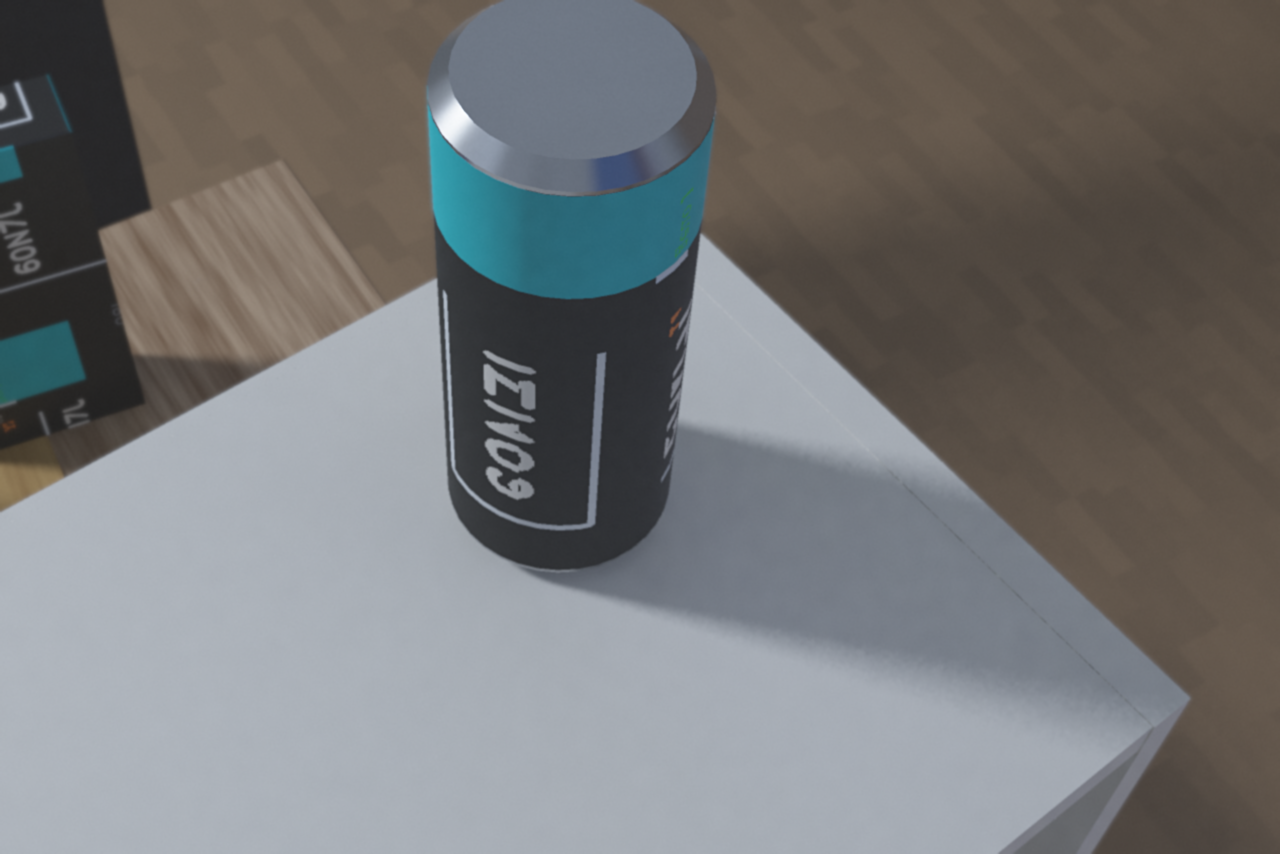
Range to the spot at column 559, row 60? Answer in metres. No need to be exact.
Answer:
0.33
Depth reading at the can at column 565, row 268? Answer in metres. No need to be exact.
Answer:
0.33
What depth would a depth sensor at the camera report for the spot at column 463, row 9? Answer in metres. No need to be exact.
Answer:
2.01
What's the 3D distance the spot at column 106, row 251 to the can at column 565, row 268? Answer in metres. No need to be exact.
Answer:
0.70
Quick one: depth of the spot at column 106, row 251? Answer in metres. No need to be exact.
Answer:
0.98
